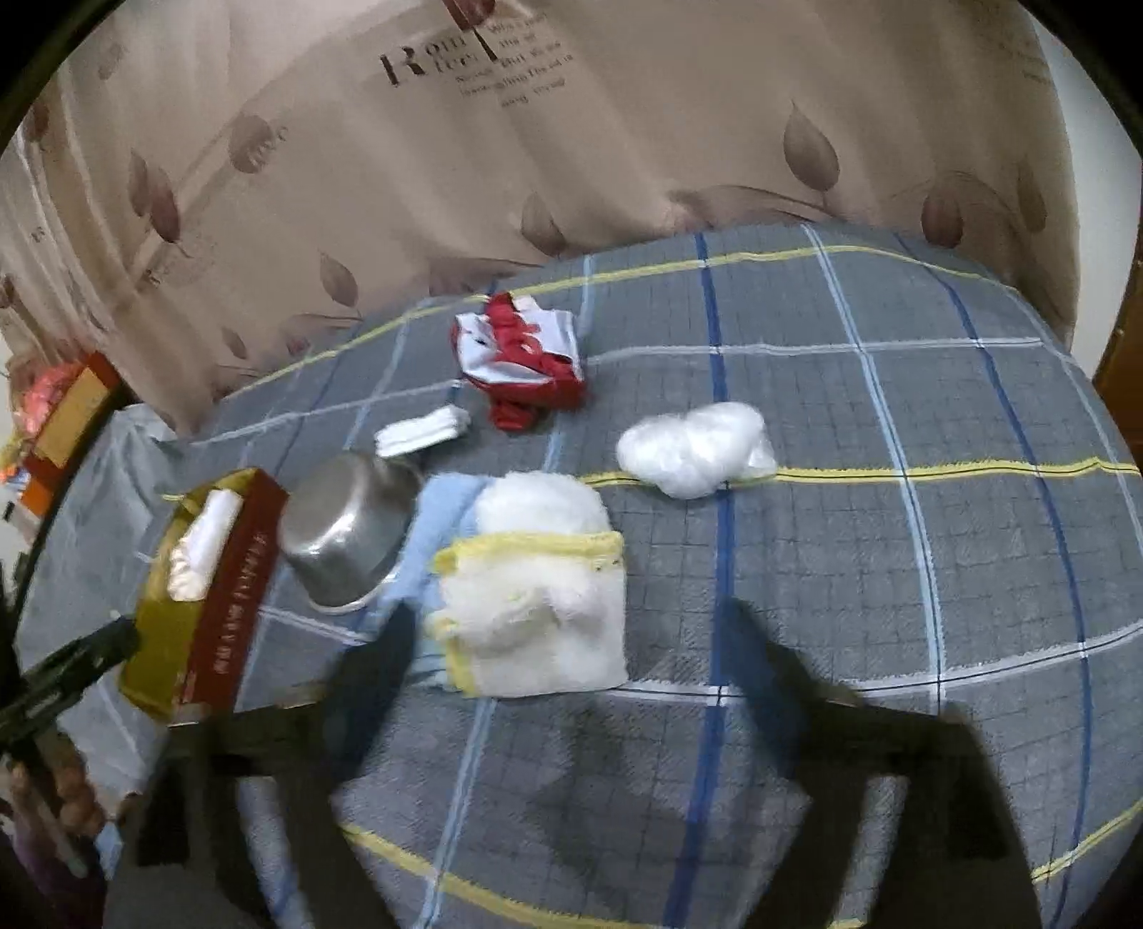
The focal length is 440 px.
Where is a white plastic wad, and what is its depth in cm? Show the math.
Position in the image: (694, 447)
Endpoints: (685, 412), (704, 497)
Size in the image = √((704 - 685)² + (497 - 412)²) = 87 px
Real size ≈ 4.1 cm
Distance from the camera = focal length · real size / size in the image = 440 · 4.1 / 87 = 20.7 cm
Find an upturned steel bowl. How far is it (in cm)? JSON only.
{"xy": [347, 526], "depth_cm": 23.7}
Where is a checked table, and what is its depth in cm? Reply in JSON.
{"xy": [894, 572], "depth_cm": 15.9}
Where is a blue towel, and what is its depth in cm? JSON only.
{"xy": [443, 515], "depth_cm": 21.7}
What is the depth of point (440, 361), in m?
0.378
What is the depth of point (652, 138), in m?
0.290
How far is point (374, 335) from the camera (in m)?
0.457
